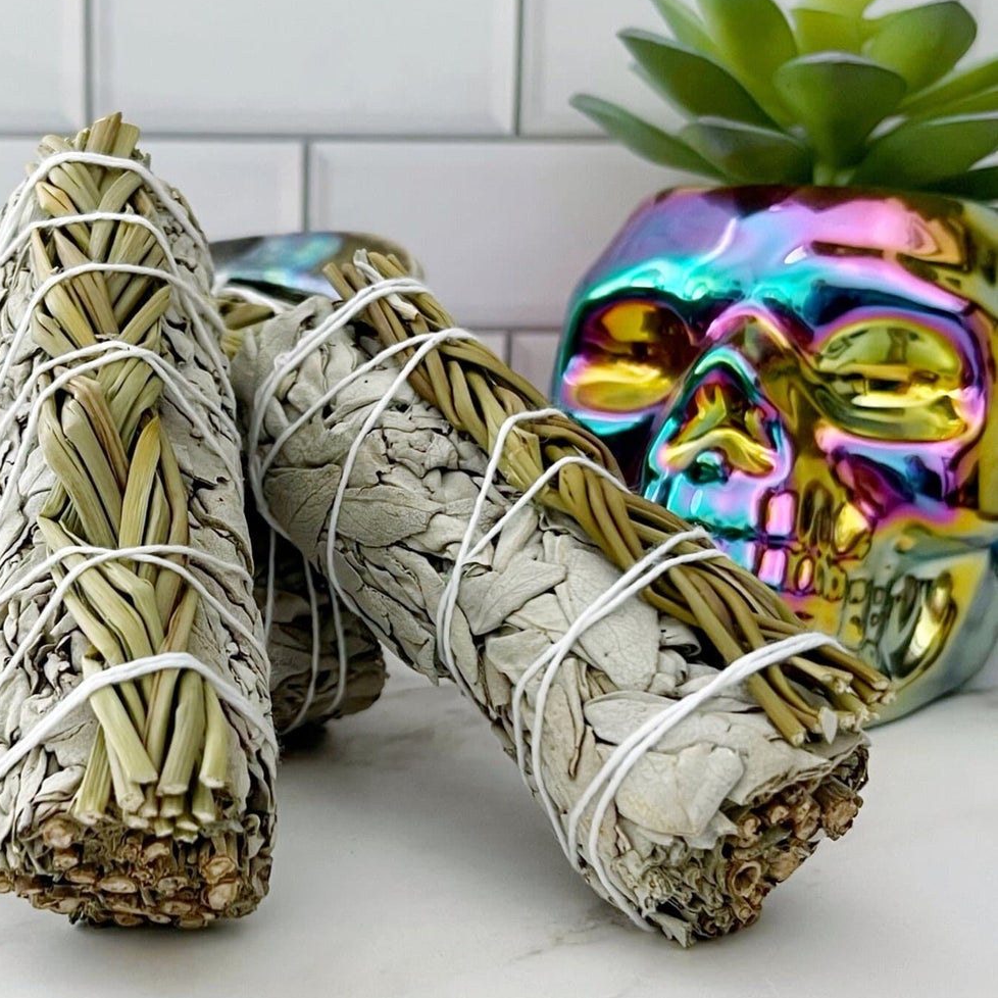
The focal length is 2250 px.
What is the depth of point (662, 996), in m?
0.264
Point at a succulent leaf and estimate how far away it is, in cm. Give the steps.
Location: (692, 79)
Edges: (619, 35), (769, 123)
Size in pixels = √((769 − 619)² + (123 − 35)²) = 174 px
True size ≈ 2.8 cm
Distance from the camera = focal length × true size / size in pixels = 2250 × 2.8 / 174 = 36.2 cm
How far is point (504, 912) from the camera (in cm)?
28.4
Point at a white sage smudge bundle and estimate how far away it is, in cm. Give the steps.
Location: (115, 558)
Edges: (92, 128), (133, 924)
Size in pixels = √((133 − 92)² + (924 − 128)²) = 797 px
True size ≈ 9.8 cm
Distance from the camera = focal length × true size / size in pixels = 2250 × 9.8 / 797 = 27.7 cm
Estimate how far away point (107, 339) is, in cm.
29.3
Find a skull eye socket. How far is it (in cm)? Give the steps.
Location: (892, 382)
Edges: (814, 357), (958, 402)
Size in pixels = √((958 − 814)² + (402 − 357)²) = 151 px
True size ≈ 2.2 cm
Distance from the camera = focal length × true size / size in pixels = 2250 × 2.2 / 151 = 32.8 cm
